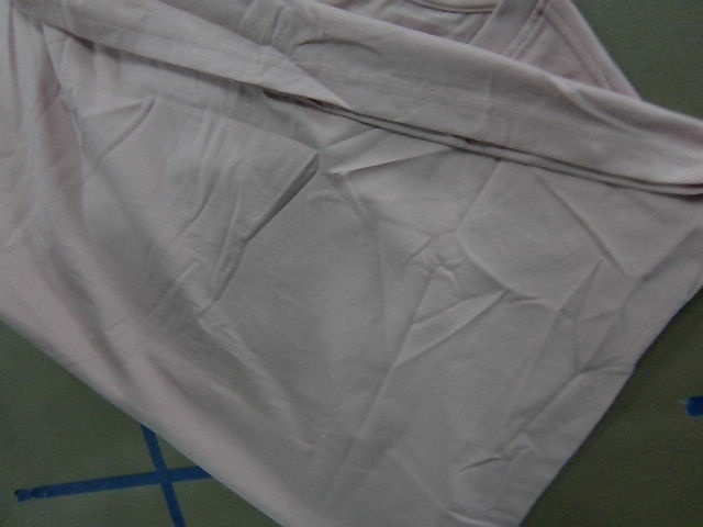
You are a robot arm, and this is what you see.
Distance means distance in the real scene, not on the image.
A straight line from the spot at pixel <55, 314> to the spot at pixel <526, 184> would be 33 cm long.
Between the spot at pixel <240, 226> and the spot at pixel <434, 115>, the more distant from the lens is the spot at pixel <240, 226>.
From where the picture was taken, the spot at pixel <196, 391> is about 34 cm away.
